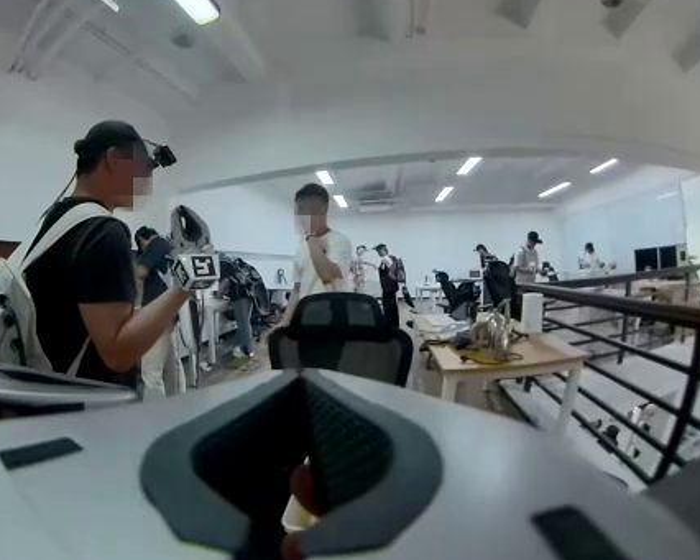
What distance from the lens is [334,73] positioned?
6.534 feet

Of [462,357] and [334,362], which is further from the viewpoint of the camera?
[462,357]

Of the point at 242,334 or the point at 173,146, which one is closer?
the point at 173,146

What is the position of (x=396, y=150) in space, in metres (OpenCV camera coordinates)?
(0.445, -1.120, 2.022)

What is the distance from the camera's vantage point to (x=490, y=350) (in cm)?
125.1

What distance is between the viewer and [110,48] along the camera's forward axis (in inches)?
36.68

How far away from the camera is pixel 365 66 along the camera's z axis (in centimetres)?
195.7

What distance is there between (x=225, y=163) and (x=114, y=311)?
233.2cm

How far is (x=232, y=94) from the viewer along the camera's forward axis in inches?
82.11

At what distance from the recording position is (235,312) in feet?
10.447

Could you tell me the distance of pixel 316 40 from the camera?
5.995 feet

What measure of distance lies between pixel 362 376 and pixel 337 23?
9.504 ft

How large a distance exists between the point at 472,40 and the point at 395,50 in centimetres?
84.9

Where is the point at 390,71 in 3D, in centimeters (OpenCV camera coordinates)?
(48.0, -198.7, 194.8)

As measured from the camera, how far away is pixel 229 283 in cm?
306.9

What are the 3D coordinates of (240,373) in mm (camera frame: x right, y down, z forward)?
(-1231, 1130, 2673)

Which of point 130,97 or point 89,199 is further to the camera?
point 130,97

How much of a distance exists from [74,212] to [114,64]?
243.2cm

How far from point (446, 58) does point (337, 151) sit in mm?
1507

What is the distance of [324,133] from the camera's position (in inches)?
81.41

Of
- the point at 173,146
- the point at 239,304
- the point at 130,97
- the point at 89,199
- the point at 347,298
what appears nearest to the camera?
the point at 89,199

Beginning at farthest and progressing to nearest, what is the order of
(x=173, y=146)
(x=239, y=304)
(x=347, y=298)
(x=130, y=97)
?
(x=239, y=304) → (x=173, y=146) → (x=130, y=97) → (x=347, y=298)

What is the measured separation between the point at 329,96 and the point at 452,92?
1185 millimetres
